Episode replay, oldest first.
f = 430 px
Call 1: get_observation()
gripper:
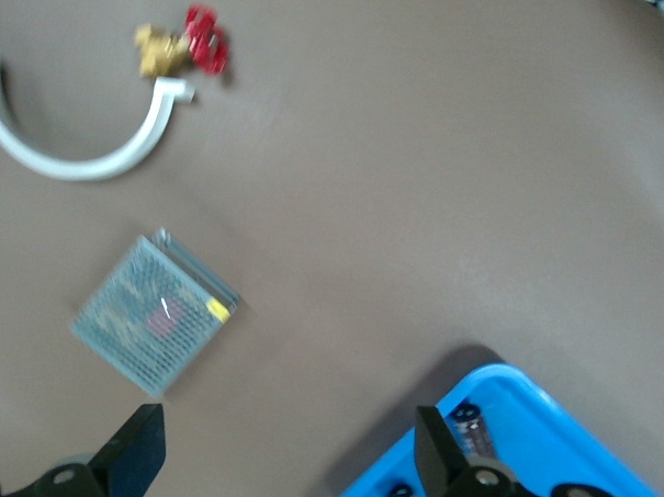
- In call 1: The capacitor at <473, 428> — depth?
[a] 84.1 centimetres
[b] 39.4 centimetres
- b
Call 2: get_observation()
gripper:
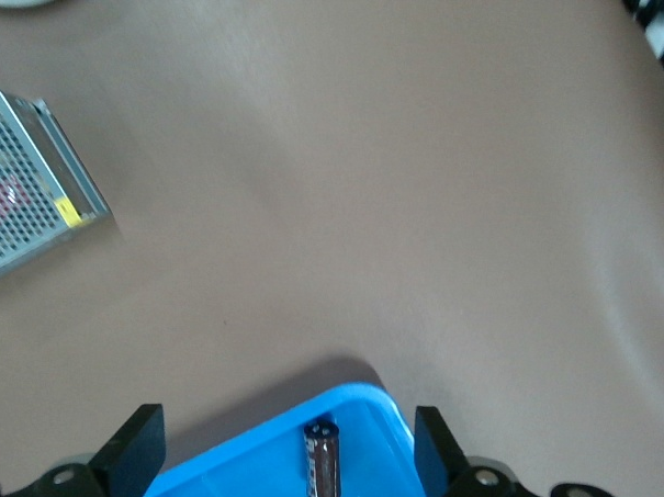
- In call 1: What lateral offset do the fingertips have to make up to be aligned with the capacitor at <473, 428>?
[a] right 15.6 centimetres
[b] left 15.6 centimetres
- a
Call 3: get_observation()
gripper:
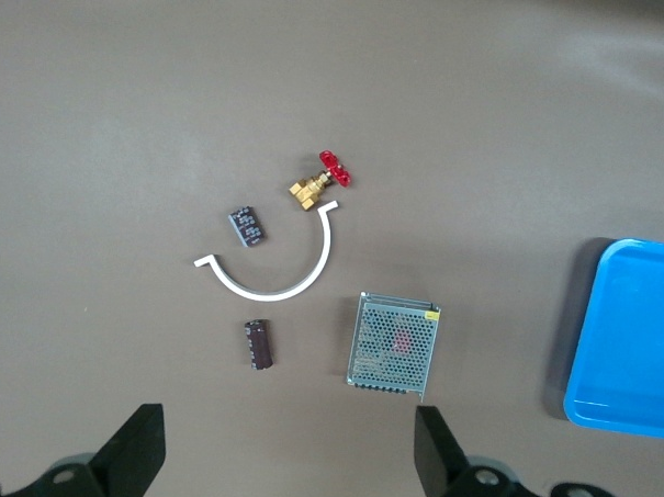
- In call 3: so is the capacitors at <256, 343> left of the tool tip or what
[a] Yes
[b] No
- a
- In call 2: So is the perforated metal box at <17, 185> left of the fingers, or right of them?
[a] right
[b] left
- b
